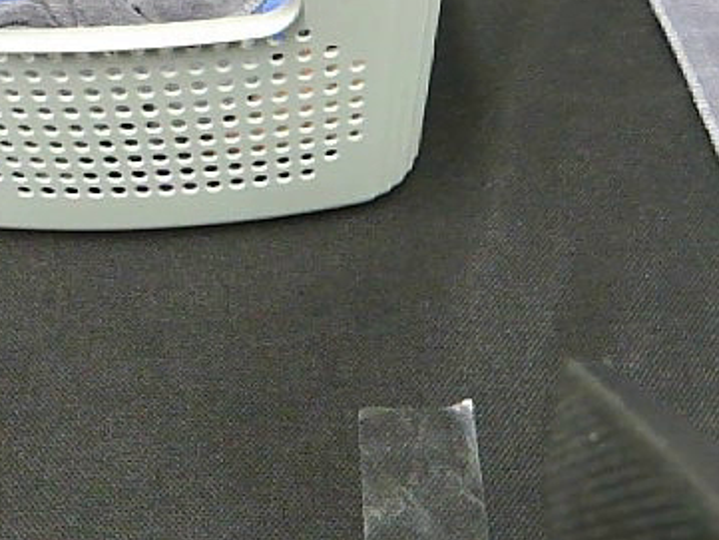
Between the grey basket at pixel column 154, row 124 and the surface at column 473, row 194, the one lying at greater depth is the surface at column 473, row 194.
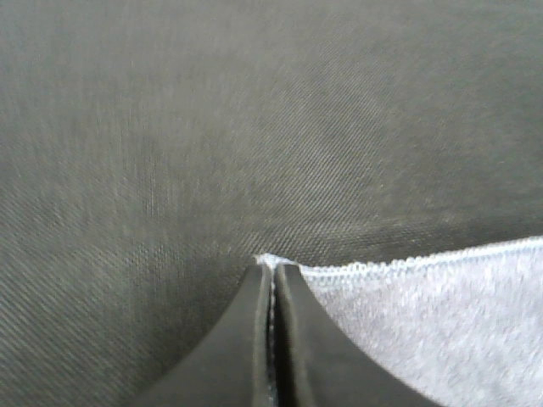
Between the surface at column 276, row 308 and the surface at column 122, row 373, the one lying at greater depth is the surface at column 122, row 373.
